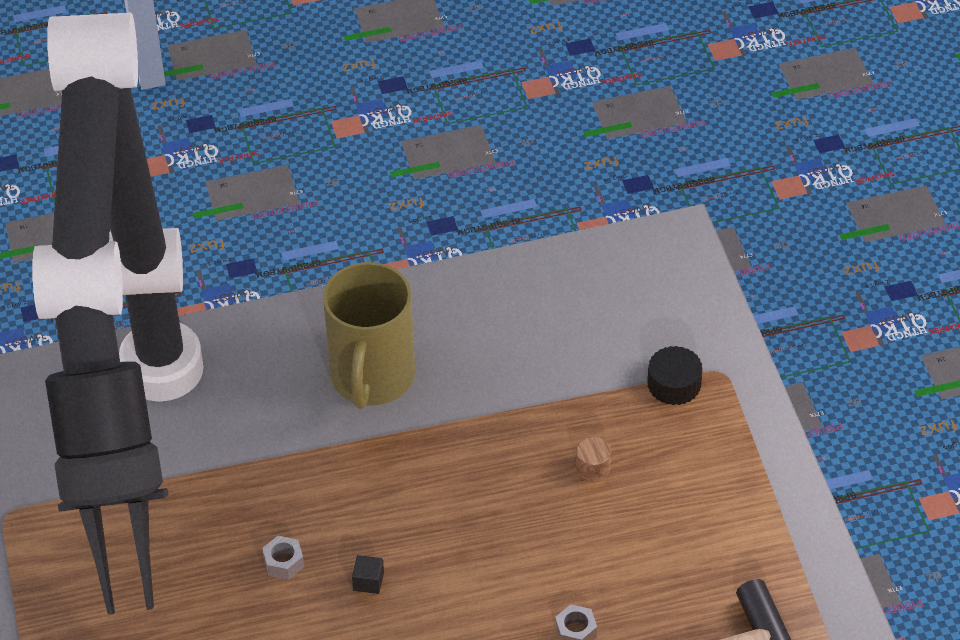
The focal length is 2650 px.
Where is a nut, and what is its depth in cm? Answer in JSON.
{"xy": [283, 548], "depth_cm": 233.3}
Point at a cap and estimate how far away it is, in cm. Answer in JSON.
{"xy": [674, 375], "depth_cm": 242.9}
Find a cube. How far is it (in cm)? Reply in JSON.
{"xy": [368, 574], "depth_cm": 229.6}
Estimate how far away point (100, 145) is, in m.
2.027
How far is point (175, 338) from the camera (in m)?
2.418
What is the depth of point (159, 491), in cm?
205.9
